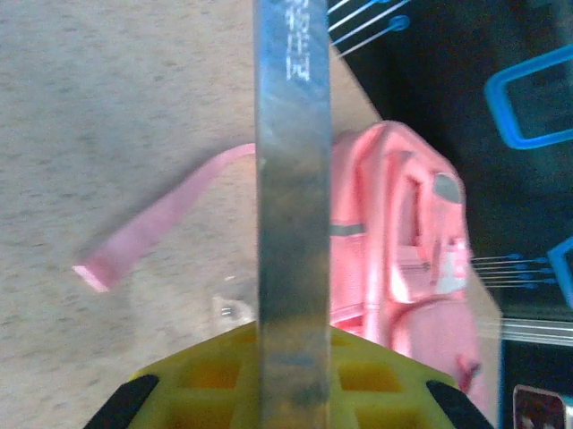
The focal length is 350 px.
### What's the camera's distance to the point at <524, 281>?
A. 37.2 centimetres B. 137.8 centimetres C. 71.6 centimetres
C

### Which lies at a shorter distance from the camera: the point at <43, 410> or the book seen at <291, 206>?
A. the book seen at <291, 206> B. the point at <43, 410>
A

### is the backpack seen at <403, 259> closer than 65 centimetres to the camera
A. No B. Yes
B

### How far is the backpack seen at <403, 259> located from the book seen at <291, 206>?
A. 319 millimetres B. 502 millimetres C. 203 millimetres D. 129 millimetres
A

